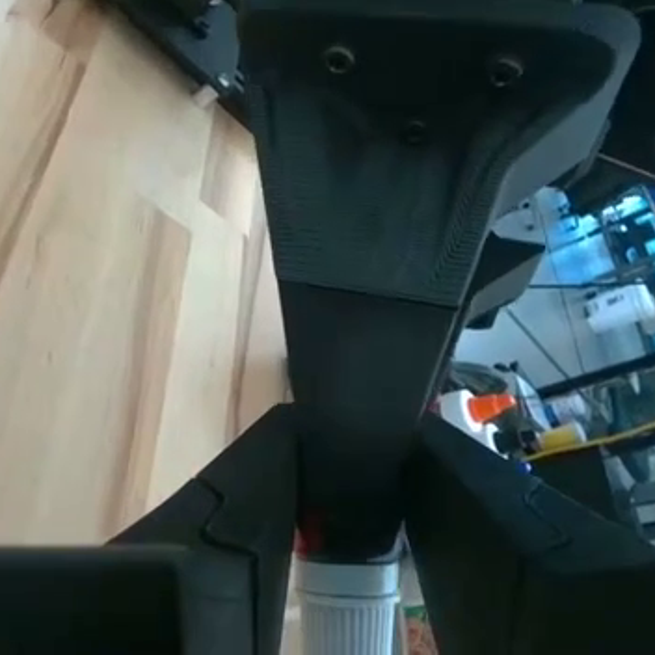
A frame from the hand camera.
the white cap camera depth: 97 mm
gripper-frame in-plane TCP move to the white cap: 3 mm to the left and 19 mm down
